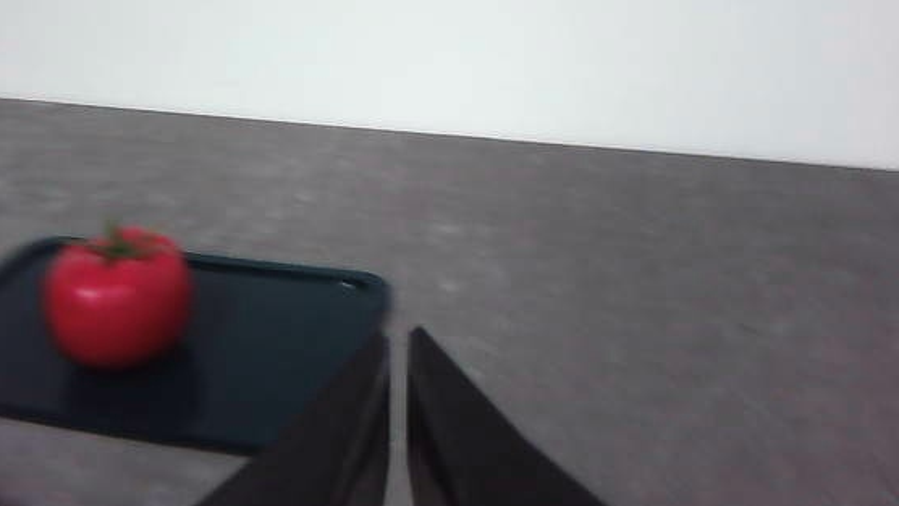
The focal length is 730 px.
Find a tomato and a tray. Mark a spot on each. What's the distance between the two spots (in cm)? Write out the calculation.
Tomato: at (115, 298), depth: about 37.8 cm
Tray: at (253, 349), depth: about 43.0 cm
Difference in the image plane: about 7.2 cm
Depth difference = 43.0 - 37.8 = 5.2 cm
Distance = sqrt(difference in the image plane^2 + depth difference^2) = sqrt(7.2^2 + 5.2^2) = 8.9 cm
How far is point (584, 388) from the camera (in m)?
0.407
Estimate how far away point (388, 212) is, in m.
0.596
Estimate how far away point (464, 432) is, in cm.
8.7
